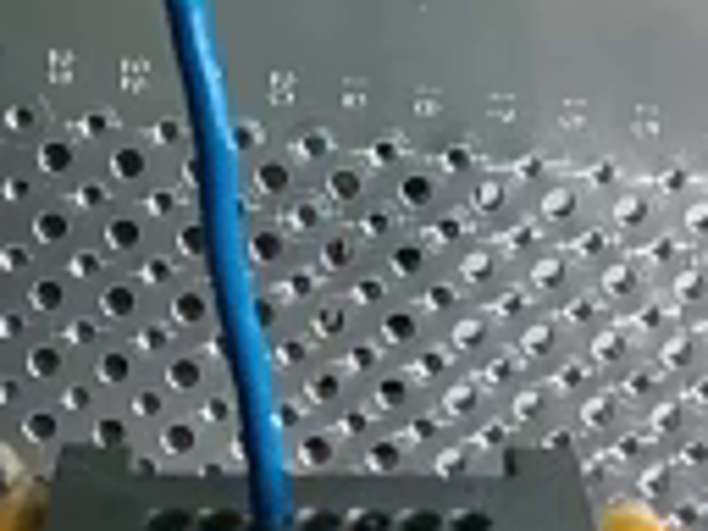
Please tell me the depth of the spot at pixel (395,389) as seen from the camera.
482 mm
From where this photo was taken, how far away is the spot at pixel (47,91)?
447 mm
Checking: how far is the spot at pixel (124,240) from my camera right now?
464 mm
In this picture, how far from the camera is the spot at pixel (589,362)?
476 mm
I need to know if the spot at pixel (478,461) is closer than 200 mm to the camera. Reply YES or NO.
NO
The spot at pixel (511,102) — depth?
453 mm
